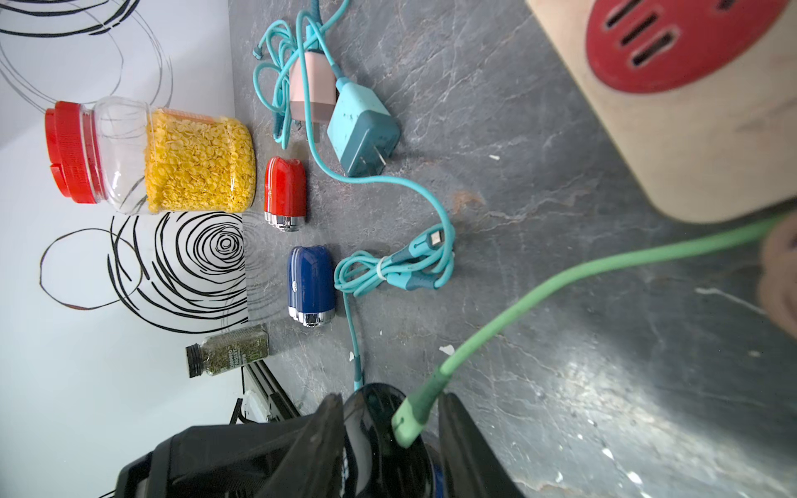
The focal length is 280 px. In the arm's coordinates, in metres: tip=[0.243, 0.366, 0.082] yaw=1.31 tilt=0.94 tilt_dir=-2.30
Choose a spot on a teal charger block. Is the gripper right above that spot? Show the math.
Teal charger block: at (363, 132)
Spot straight below the gripper: (404, 399)
Offset right in the picture ≈ -0.076 m
Offset up in the picture ≈ 0.109 m
Picture right, in the arm's axes = (cos(yaw), sin(yaw)) = (cos(1.31), sin(1.31)) = (0.258, 0.966)
Picture up, in the arm's axes = (-sin(yaw), cos(yaw)) = (-0.966, 0.258)
Move = offset right × picture right + offset up × picture up = -0.076 × (0.258, 0.966) + 0.109 × (-0.966, 0.258) = (-0.125, -0.045) m
New position = tip + move = (0.243, 0.366) + (-0.125, -0.045) = (0.118, 0.321) m
Distance to move = √((-0.125)² + (-0.045)²) = 0.133 m
Lined up (within 0.02 m)? 0.133 ≥ 0.02, so no
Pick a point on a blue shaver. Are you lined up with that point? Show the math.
Blue shaver: at (311, 286)
Spot straight below the gripper: (404, 399)
Offset right in the picture ≈ -0.166 m
Offset up in the picture ≈ 0.004 m
Picture right, in the arm's axes = (cos(yaw), sin(yaw)) = (cos(1.31), sin(1.31)) = (0.258, 0.966)
Picture up, in the arm's axes = (-sin(yaw), cos(yaw)) = (-0.966, 0.258)
Move = offset right × picture right + offset up × picture up = -0.166 × (0.258, 0.966) + 0.004 × (-0.966, 0.258) = (-0.047, -0.159) m
New position = tip + move = (0.243, 0.366) + (-0.047, -0.159) = (0.196, 0.207) m
Distance to move = √((-0.047)² + (-0.159)²) = 0.166 m
Lined up (within 0.02 m)? 0.166 ≥ 0.02, so no
